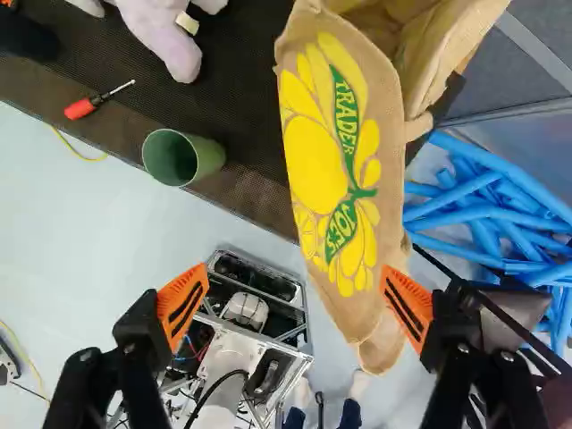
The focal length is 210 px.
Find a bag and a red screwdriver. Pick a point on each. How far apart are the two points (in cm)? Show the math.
Bag: pixel (362, 71), depth: about 20.9 cm
Red screwdriver: pixel (82, 107), depth: about 43.4 cm
Offset in the image plane: about 52.1 cm
Depth offset = 43.4 - 20.9 = 22.5 cm
Distance = sqrt(offset in the image plane^2 + depth offset^2) = sqrt(52.1^2 + 22.5^2) = 56.8 cm
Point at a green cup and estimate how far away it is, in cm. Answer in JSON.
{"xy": [180, 158], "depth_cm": 41.4}
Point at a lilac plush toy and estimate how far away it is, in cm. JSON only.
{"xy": [155, 21], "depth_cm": 32.4}
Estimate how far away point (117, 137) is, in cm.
47.4
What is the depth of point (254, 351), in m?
0.77
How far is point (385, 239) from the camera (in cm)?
25.6
